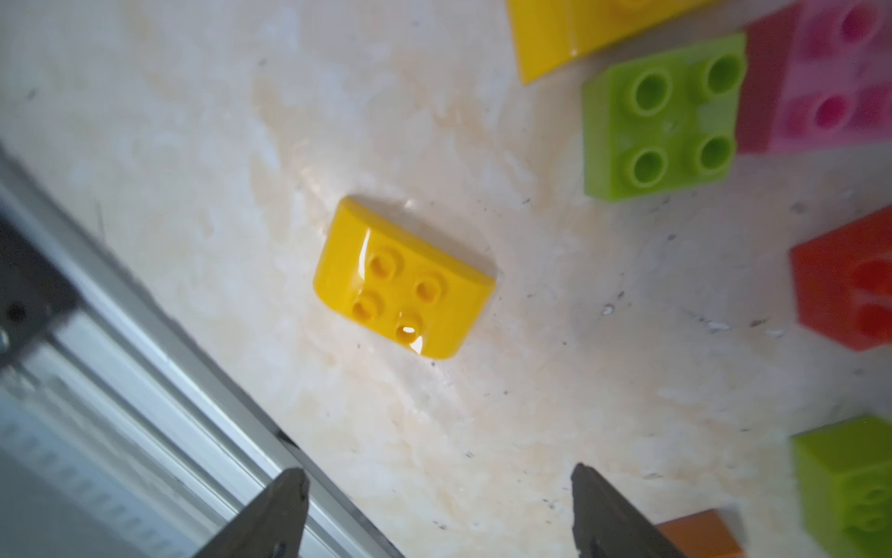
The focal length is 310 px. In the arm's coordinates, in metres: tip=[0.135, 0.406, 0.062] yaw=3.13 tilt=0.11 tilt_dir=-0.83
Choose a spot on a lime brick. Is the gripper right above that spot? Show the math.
Lime brick: at (661, 103)
Going straight down, the gripper lands at: (451, 375)
Offset right in the picture ≈ 0.052 m
Offset up in the picture ≈ 0.096 m
Picture right, in the arm's axes = (cos(yaw), sin(yaw)) = (cos(3.13), sin(3.13)) = (-1.000, 0.012)
Picture up, in the arm's axes = (-sin(yaw), cos(yaw)) = (-0.012, -1.000)
Move = offset right × picture right + offset up × picture up = 0.052 × (-1.000, 0.012) + 0.096 × (-0.012, -1.000) = (-0.053, -0.095) m
Target = tip + move = (0.135, 0.406) + (-0.053, -0.095) = (0.082, 0.311) m
Distance to move = √((-0.053)² + (-0.095)²) = 0.109 m
Lined up (within 0.02 m)? 0.109 ≥ 0.02, so no
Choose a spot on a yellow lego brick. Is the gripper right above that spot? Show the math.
Yellow lego brick: at (395, 283)
Going straight down, the gripper lands at: (451, 375)
Offset right in the picture ≈ -0.019 m
Offset up in the picture ≈ 0.048 m
Picture right, in the arm's axes = (cos(yaw), sin(yaw)) = (cos(3.13), sin(3.13)) = (-1.000, 0.012)
Picture up, in the arm's axes = (-sin(yaw), cos(yaw)) = (-0.012, -1.000)
Move = offset right × picture right + offset up × picture up = -0.019 × (-1.000, 0.012) + 0.048 × (-0.012, -1.000) = (0.018, -0.048) m
Target = tip + move = (0.135, 0.406) + (0.018, -0.048) = (0.153, 0.358) m
Distance to move = √(0.018² + (-0.048)²) = 0.051 m
Lined up (within 0.02 m)? 0.051 ≥ 0.02, so no
